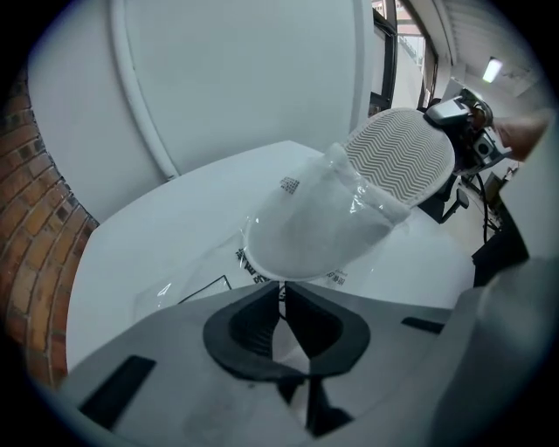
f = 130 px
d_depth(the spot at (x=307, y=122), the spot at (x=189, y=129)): 17.7 cm
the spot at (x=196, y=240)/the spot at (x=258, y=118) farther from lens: the spot at (x=258, y=118)
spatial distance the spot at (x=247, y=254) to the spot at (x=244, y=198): 11.1 cm
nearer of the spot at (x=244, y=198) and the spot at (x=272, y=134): the spot at (x=244, y=198)
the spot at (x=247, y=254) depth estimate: 15.5 cm
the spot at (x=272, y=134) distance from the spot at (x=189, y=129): 29.9 cm
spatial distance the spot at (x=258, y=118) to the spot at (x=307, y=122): 22.1 cm
